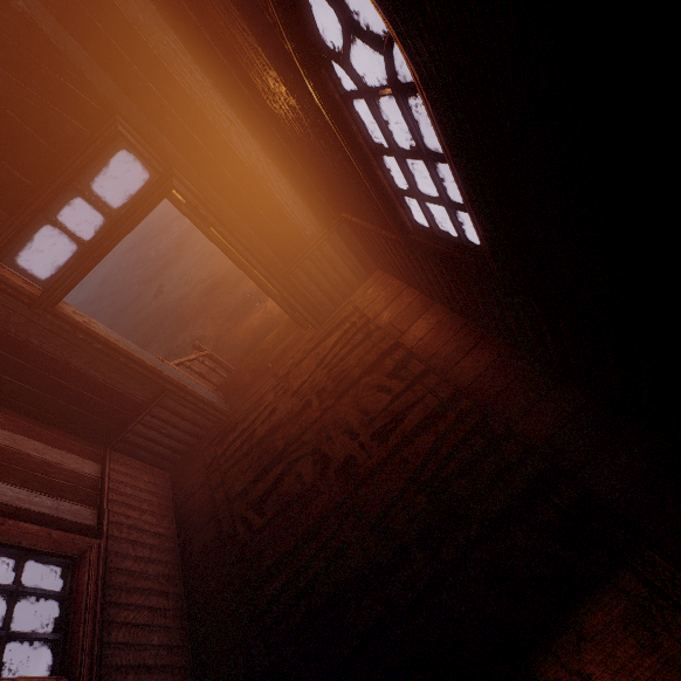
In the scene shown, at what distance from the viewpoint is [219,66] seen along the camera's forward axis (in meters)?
3.22

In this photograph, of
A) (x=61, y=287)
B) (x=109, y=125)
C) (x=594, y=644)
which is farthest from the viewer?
(x=61, y=287)

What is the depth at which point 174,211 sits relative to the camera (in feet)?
62.0

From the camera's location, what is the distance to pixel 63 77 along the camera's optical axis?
2851 millimetres

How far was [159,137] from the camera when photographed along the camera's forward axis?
326 centimetres

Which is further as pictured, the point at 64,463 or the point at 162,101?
the point at 64,463

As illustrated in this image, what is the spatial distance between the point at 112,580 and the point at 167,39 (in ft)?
14.4

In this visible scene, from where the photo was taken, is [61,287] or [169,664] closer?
[169,664]

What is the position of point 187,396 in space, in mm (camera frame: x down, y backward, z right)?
(658, -4350, -1770)

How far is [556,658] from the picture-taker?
1875 millimetres

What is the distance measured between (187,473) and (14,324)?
7.77 feet

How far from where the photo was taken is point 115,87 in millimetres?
2996

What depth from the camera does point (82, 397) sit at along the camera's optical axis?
3919 millimetres

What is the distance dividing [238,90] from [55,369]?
3131 millimetres

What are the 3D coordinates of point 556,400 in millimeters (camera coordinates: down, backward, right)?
(438, -2654, 1549)

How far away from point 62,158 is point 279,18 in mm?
2147

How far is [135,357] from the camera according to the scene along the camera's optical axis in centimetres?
390

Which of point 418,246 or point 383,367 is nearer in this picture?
point 418,246

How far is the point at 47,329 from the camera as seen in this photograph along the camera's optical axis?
3.51 meters

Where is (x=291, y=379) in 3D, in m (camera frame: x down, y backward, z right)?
(0.48, -4.44, -0.57)

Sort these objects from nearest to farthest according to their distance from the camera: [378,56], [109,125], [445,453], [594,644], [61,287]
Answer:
[594,644], [445,453], [109,125], [61,287], [378,56]

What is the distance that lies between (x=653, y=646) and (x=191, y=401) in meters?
4.27

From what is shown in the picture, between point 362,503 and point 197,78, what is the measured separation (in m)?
3.75
